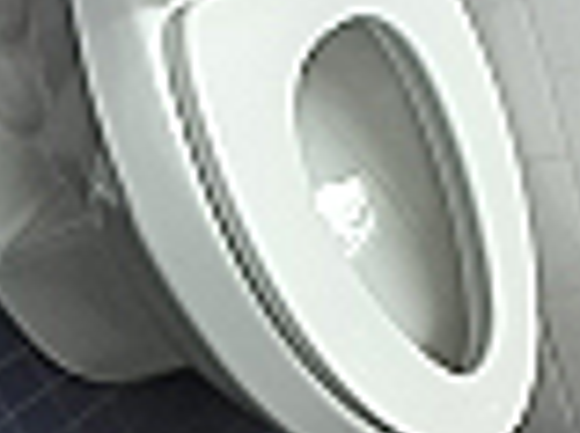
Input: Need depth of point <378, 399> from the camera. A rough figure will do.
Output: approx. 42 cm
Input: I'm trying to figure out how much farther back point <33, 319> is than point <106, 47>. Any idea? A rough figure will do.
Output: approx. 34 cm
Input: In three-dimensional space, how far apart are point <128, 194> and point <378, 399>? A rough figure will do.
Output: approx. 20 cm
Input: How far would I have to move to get from point <488, 18> to point <517, 113> in a straight line? A rough figure will do.
Output: approx. 10 cm
